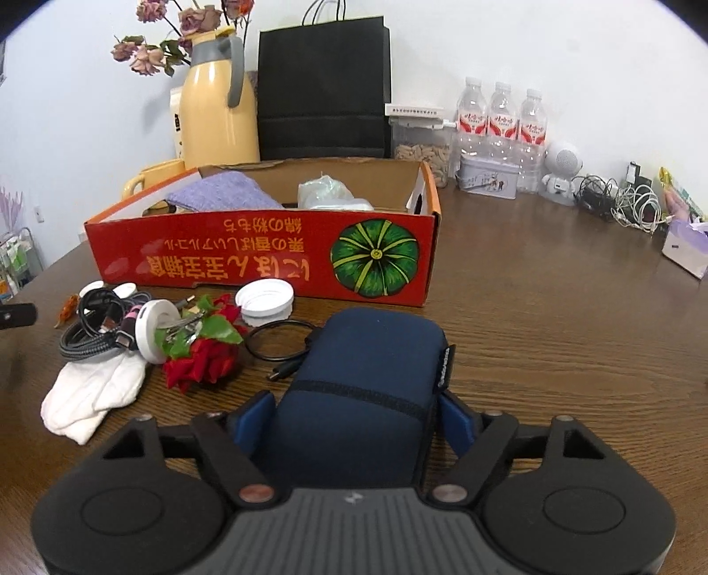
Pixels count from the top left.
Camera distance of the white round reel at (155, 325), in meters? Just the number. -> 0.168
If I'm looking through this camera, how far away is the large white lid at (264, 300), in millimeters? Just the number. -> 215
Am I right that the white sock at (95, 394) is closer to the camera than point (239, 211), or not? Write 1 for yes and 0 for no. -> 1
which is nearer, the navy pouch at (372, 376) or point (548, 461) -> point (548, 461)
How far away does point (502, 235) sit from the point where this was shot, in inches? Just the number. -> 14.1
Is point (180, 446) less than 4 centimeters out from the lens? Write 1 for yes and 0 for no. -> 0
